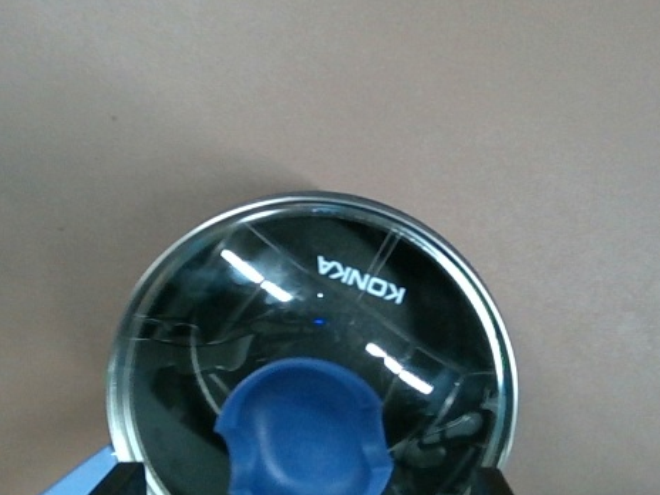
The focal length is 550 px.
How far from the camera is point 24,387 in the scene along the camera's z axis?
315 mm

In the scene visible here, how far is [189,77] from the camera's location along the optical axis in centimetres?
30.1

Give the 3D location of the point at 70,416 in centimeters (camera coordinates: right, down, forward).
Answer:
(-15.1, 9.8, 31.5)

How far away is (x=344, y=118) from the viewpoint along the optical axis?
300mm

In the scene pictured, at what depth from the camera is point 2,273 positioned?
12.22 inches

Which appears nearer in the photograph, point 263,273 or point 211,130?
point 263,273

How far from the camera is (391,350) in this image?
0.740 ft

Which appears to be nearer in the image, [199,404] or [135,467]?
[135,467]

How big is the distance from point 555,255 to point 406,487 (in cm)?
15.4

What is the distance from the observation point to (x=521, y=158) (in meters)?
0.300

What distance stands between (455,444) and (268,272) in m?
0.108

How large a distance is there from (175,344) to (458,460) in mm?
131

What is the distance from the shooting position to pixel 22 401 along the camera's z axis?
1.034 ft

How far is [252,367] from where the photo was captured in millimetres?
242

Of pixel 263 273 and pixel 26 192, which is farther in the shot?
pixel 26 192

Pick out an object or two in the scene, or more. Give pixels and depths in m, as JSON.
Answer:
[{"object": "blue knob", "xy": [307, 441], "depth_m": 0.182}]

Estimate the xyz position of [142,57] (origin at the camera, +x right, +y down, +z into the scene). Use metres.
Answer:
(-0.099, -0.100, 0.301)

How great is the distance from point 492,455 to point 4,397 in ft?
0.894
